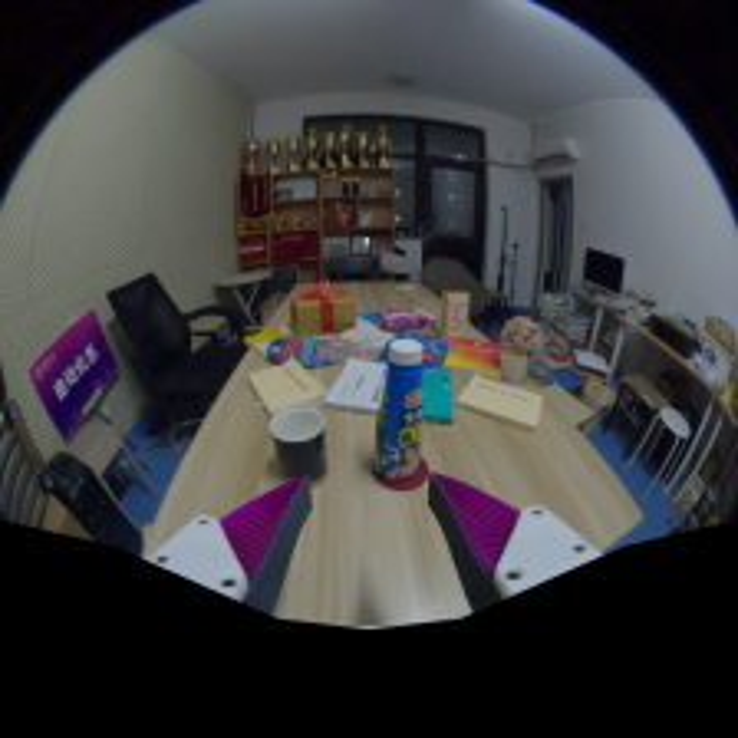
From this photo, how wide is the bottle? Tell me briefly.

47 millimetres or so.

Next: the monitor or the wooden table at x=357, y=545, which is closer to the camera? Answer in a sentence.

It looks like the wooden table is nearer.

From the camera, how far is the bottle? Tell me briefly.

365 millimetres from the camera.

